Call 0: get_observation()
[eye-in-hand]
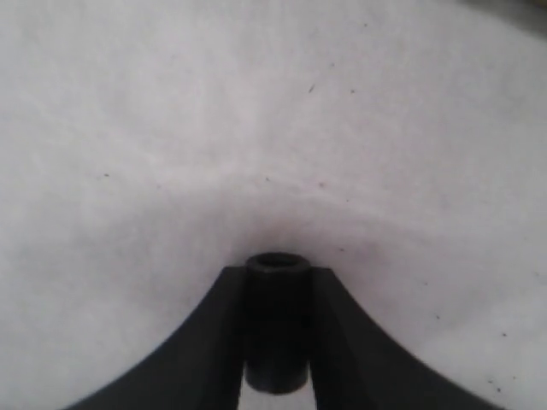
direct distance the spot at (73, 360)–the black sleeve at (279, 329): 8 centimeters.
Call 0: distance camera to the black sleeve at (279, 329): 11 centimeters.
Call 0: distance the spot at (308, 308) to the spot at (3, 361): 10 centimeters.
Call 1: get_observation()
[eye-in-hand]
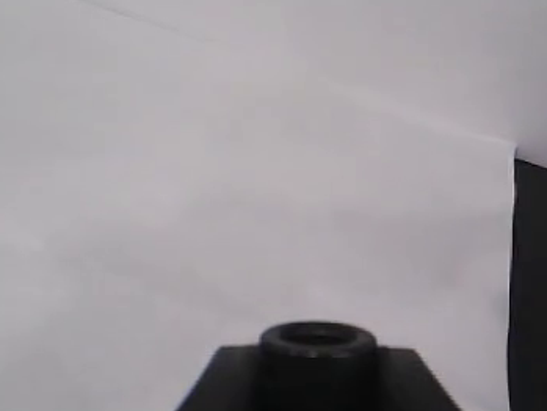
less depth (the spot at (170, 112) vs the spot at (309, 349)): The spot at (309, 349).
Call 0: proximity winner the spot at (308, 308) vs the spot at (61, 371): The spot at (308, 308).
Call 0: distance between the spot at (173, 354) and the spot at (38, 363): 9 centimeters.
